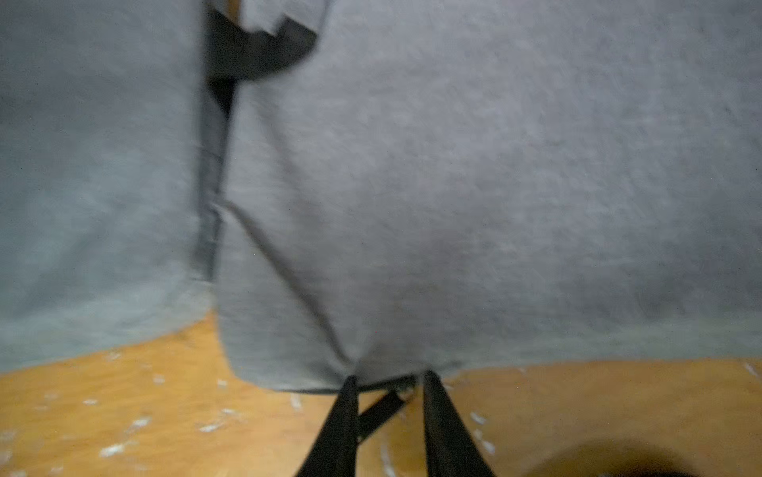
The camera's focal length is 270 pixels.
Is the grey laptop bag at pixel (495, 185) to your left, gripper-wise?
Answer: No
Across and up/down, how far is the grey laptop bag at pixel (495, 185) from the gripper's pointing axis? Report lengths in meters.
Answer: Go 0.044 m to the right and 0.058 m up.
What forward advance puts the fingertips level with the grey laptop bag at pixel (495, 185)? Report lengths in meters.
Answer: 0.039 m ahead.
